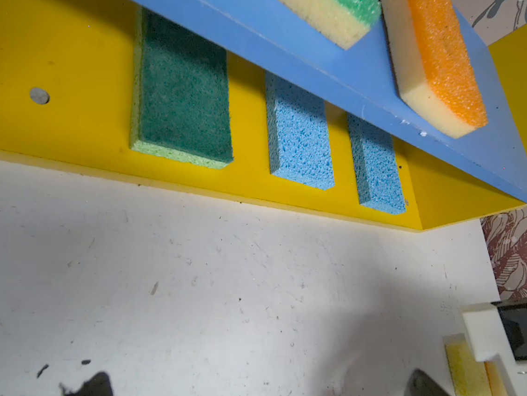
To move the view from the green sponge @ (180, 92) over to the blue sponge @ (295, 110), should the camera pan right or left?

right

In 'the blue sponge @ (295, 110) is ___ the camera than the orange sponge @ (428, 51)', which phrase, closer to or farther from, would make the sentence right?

farther from

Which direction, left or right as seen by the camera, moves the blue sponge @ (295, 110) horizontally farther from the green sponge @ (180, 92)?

right

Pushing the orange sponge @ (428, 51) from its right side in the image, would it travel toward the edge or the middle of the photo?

the middle

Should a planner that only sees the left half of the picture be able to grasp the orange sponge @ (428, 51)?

no

